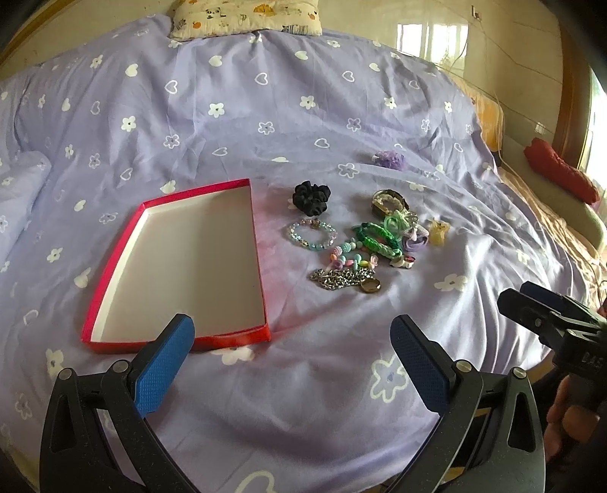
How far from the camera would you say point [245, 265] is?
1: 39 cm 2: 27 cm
2
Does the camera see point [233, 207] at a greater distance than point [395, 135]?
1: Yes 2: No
2
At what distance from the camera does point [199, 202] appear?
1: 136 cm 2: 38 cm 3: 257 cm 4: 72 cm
2
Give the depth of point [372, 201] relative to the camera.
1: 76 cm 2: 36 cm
2
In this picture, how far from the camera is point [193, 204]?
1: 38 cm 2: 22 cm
1
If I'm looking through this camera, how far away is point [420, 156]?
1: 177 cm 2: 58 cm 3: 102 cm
2
